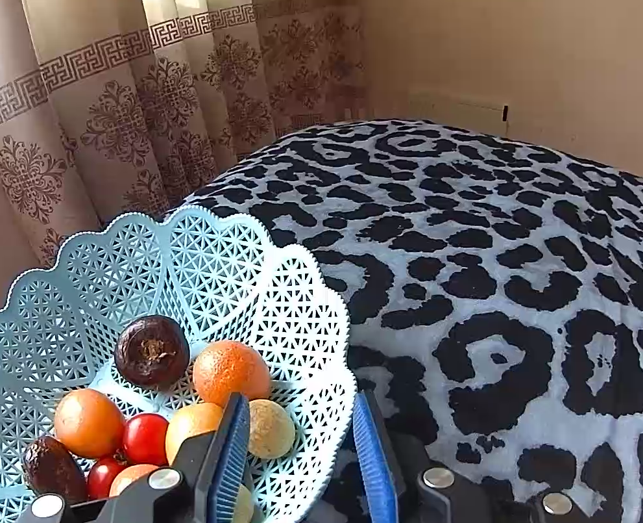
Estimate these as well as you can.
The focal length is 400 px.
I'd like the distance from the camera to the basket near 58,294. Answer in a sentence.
Its depth is about 216 mm.
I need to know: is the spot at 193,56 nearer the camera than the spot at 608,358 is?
No.
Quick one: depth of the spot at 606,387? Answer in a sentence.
I'd say 179 mm.
